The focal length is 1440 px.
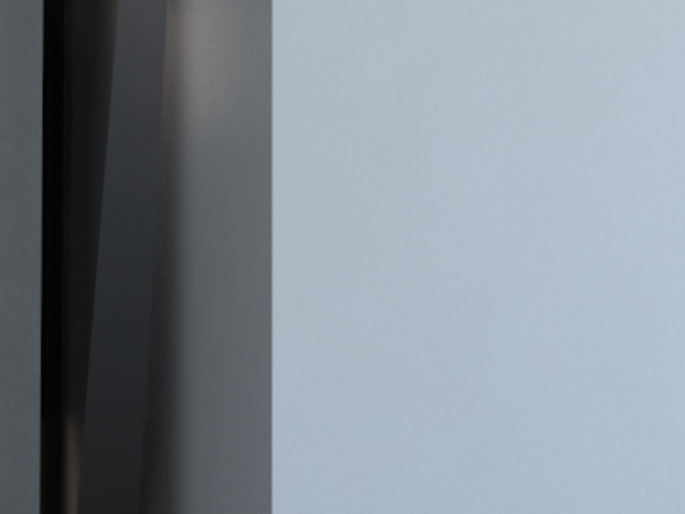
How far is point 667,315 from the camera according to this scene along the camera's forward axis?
3.29 ft

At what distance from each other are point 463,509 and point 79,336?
4.24ft

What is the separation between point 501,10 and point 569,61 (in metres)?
0.06

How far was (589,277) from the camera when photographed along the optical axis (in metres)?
0.99

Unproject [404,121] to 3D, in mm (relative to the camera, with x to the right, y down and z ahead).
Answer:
(41, -89, 958)

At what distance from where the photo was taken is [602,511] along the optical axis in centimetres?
99

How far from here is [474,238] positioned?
970 mm

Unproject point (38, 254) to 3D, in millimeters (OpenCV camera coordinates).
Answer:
(-294, -4, 1492)

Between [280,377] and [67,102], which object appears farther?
[67,102]

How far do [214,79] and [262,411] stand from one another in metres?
0.38

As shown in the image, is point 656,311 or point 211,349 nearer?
point 656,311

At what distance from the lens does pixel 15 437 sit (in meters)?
1.49

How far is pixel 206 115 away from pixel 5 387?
1.19 feet

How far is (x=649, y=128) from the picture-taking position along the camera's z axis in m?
1.00

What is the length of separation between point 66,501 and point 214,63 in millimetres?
1282

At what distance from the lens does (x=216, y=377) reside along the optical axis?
1247 mm

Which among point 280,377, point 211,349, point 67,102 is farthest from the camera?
point 67,102

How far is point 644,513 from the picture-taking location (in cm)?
100

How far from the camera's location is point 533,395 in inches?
38.6

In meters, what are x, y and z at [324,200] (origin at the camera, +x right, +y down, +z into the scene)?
(-0.01, -0.04, 0.95)

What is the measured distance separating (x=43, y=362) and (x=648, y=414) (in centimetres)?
156

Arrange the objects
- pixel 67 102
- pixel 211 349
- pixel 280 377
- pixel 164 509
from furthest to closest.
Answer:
pixel 67 102 → pixel 164 509 → pixel 211 349 → pixel 280 377

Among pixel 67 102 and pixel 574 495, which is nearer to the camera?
pixel 574 495
